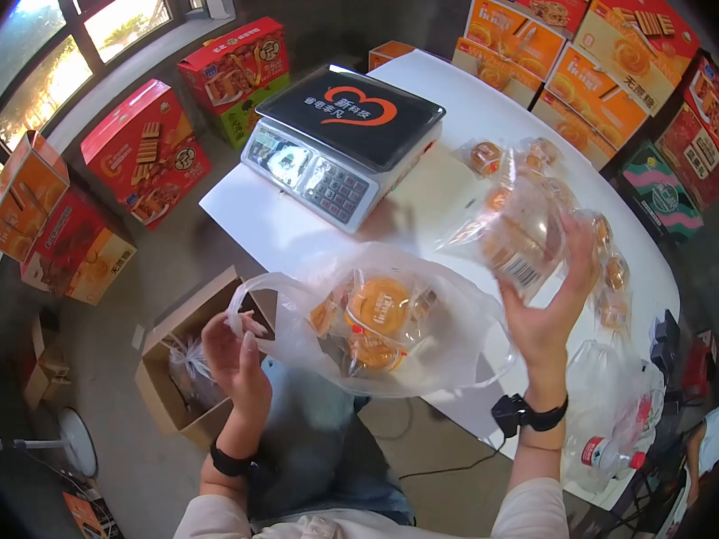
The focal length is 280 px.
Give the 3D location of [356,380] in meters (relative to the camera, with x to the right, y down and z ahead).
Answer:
(-0.003, 0.151, 0.354)

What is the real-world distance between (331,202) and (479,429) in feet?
1.67

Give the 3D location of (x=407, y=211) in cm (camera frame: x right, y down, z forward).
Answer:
(9.4, -11.3, 52.9)

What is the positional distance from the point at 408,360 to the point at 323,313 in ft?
0.58

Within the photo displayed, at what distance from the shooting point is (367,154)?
1.479ft

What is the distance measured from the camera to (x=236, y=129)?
1.04 meters

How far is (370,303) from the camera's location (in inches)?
14.19

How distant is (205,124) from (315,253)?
1119 mm

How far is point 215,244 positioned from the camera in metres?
0.86

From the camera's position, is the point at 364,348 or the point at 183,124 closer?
the point at 364,348

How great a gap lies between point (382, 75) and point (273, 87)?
0.62 metres

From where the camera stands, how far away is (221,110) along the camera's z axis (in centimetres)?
92.2

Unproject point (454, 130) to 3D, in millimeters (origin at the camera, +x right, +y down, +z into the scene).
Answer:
(257, -369, 643)

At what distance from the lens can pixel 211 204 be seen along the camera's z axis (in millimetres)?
548

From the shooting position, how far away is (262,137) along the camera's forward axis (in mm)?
522

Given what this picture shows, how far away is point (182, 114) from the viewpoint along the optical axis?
0.78 m

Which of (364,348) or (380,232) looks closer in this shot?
(364,348)

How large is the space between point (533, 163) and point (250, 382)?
2.238ft

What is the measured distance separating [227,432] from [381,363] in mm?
233

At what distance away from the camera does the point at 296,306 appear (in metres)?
0.32

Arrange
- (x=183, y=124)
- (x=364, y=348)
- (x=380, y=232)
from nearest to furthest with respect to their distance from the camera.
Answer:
(x=364, y=348) < (x=380, y=232) < (x=183, y=124)

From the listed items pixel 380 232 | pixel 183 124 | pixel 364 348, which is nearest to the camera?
pixel 364 348
